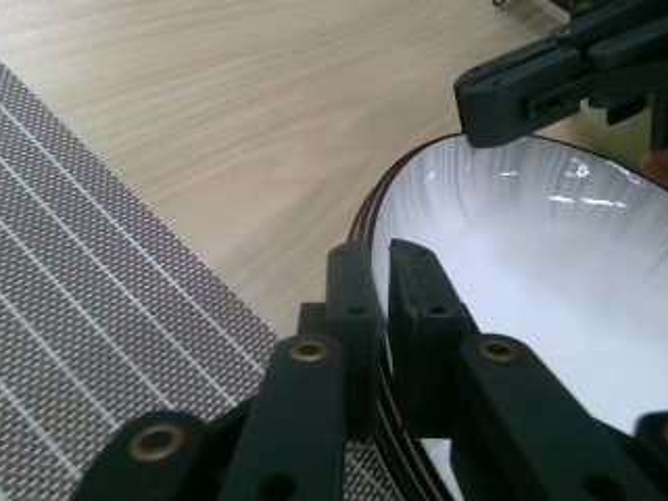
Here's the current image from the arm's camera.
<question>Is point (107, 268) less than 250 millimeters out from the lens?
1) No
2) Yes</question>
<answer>2)</answer>
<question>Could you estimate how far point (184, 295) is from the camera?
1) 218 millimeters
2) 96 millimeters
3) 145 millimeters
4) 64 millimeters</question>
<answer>3)</answer>
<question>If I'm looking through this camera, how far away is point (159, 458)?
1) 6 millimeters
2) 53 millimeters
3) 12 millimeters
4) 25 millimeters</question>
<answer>2)</answer>
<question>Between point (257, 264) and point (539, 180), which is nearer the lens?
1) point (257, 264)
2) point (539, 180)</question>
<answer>1)</answer>
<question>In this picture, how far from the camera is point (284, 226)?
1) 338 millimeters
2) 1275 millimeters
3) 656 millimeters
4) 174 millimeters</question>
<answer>4)</answer>
